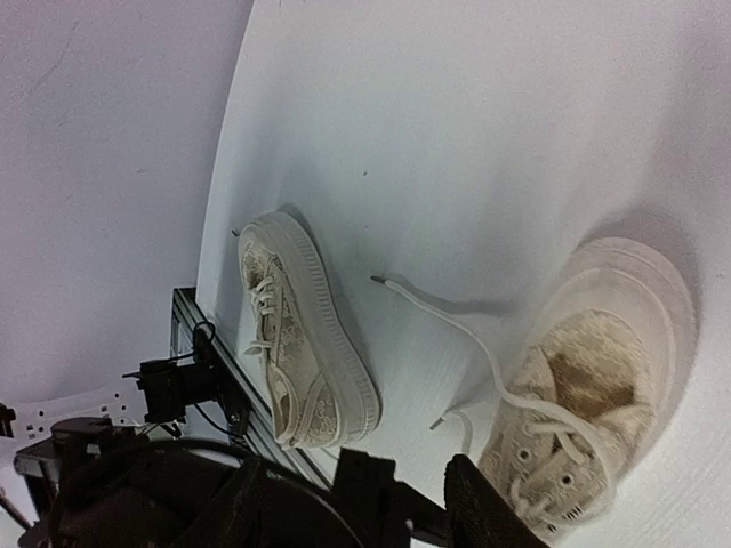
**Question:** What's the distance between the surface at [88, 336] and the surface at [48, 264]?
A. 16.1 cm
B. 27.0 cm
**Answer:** A

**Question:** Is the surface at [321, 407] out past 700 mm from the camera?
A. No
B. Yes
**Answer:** A

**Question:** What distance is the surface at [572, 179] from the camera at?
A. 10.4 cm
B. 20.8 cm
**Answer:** B

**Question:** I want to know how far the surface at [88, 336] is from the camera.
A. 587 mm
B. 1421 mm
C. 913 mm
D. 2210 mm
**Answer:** A

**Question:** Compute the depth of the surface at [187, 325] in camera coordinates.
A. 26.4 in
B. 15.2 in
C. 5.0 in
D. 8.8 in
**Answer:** A

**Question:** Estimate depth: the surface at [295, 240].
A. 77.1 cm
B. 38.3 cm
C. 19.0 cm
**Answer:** B

